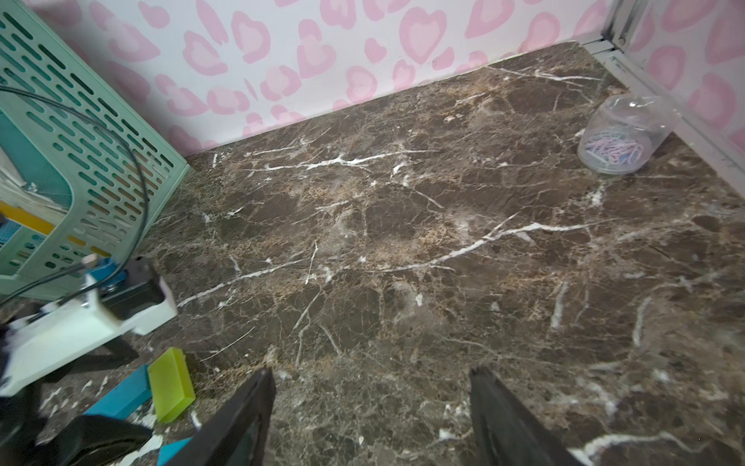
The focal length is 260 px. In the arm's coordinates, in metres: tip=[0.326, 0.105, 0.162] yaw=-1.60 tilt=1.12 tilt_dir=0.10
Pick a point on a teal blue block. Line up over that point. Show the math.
Teal blue block: pixel (130, 393)
Where the gripper would land: (419, 415)
Offset right in the image ≈ -0.295 m
Offset up in the image ≈ 0.018 m
Image right, in the arm's axes = (cos(yaw), sin(yaw)) = (cos(-1.60), sin(-1.60)) = (-0.029, -1.000)
Image up, in the arm's axes = (-sin(yaw), cos(yaw)) = (1.000, -0.029)
Move = offset right × image right + offset up × image up = -0.295 × (-0.029, -1.000) + 0.018 × (1.000, -0.029) = (0.027, 0.294) m
Target = tip + move = (0.326, 0.105) + (0.027, 0.294) = (0.353, 0.399) m
Distance to move = √(0.027² + 0.294²) = 0.295 m
Lined up before moving (within 0.02 m)? 0.295 ≥ 0.02, so no
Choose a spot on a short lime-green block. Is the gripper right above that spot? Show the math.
Short lime-green block: pixel (172, 387)
Where the gripper would land: (419, 415)
Offset right in the image ≈ -0.241 m
Offset up in the image ≈ 0.022 m
Image right, in the arm's axes = (cos(yaw), sin(yaw)) = (cos(-1.60), sin(-1.60)) = (-0.029, -1.000)
Image up, in the arm's axes = (-sin(yaw), cos(yaw)) = (1.000, -0.029)
Move = offset right × image right + offset up × image up = -0.241 × (-0.029, -1.000) + 0.022 × (1.000, -0.029) = (0.029, 0.240) m
Target = tip + move = (0.326, 0.105) + (0.029, 0.240) = (0.355, 0.345) m
Distance to move = √(0.029² + 0.240²) = 0.242 m
Lined up (within 0.02 m)? 0.242 ≥ 0.02, so no
